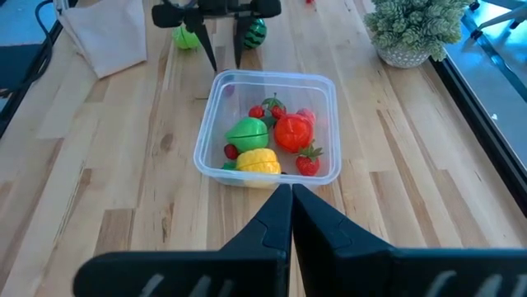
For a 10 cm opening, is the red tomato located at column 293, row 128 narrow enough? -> Yes.
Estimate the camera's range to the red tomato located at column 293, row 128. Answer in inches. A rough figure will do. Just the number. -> 14
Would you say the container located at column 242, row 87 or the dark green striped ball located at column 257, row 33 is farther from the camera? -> dark green striped ball
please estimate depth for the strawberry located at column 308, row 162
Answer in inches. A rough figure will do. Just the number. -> 14
